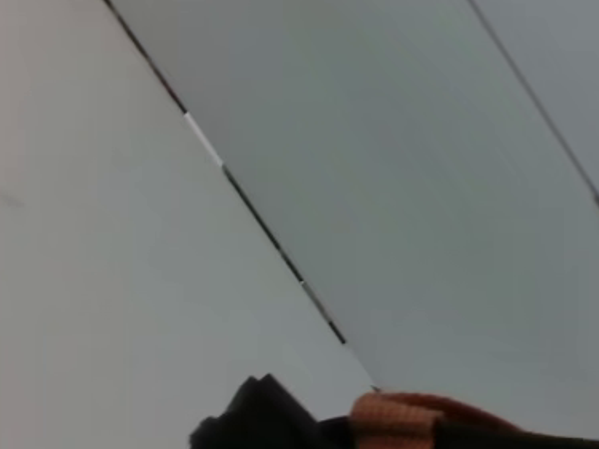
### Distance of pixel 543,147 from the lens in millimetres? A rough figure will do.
534 mm

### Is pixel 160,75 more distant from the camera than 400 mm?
yes

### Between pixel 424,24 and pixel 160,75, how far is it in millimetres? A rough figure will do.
363 mm

